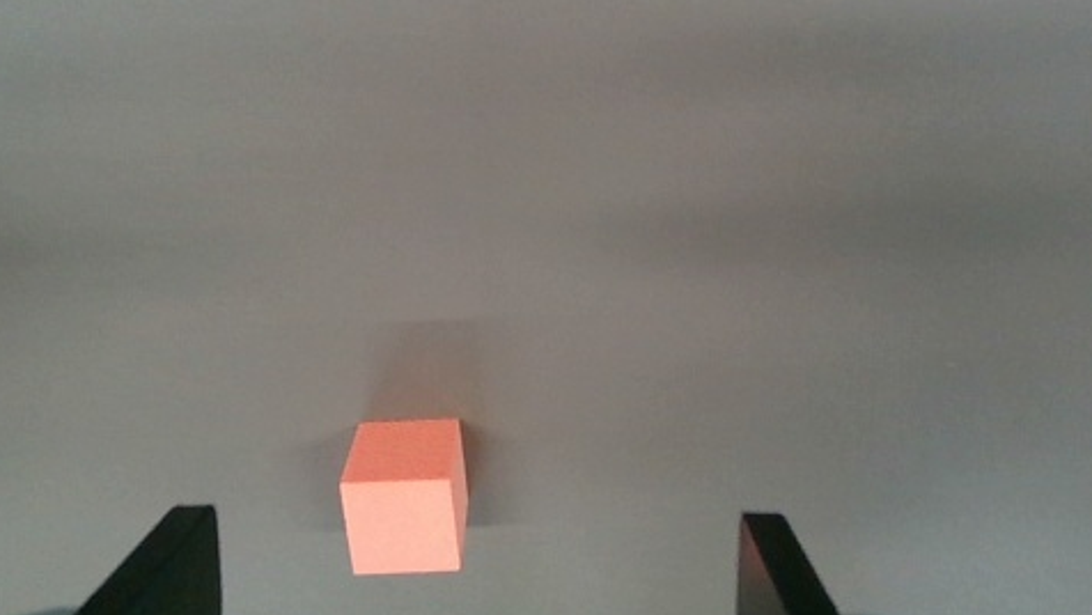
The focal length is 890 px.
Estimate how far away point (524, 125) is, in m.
0.465
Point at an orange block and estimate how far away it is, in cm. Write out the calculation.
Location: (404, 483)
Edges: (401, 420), (406, 572)
Size in the image = √((406 - 401)² + (572 - 420)²) = 152 px
Real size ≈ 8.4 cm
Distance from the camera = focal length · real size / size in the image = 890 · 8.4 / 152 = 49.2 cm
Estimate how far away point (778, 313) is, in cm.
50.9
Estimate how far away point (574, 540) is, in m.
0.566
